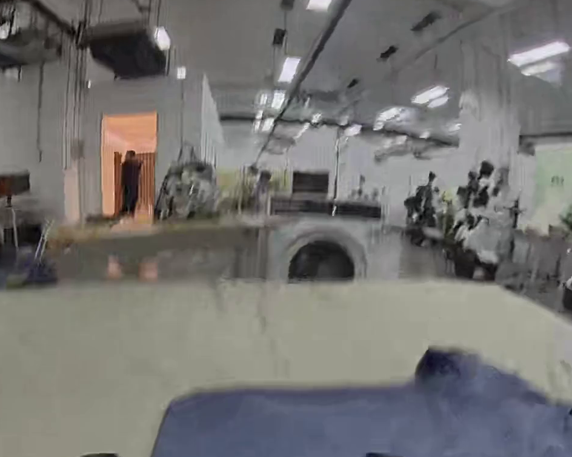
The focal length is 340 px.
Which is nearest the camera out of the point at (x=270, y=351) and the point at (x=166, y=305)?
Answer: the point at (x=270, y=351)
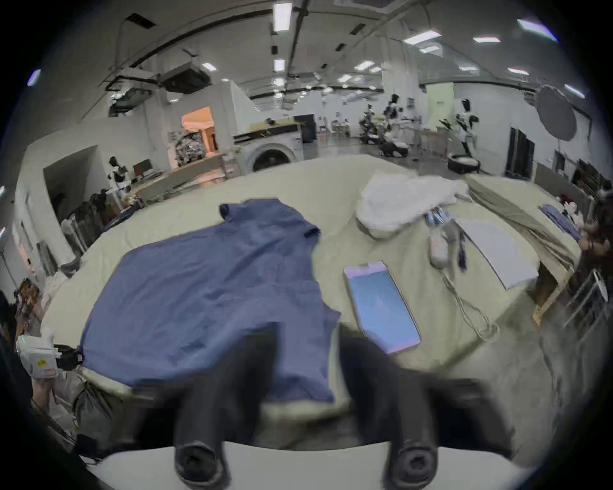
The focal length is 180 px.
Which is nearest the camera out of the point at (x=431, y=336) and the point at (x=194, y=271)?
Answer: the point at (x=431, y=336)
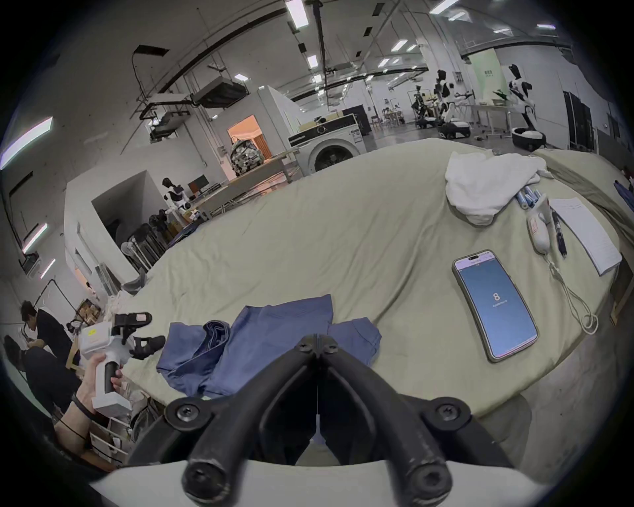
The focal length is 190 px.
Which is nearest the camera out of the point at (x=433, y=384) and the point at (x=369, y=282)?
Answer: the point at (x=433, y=384)
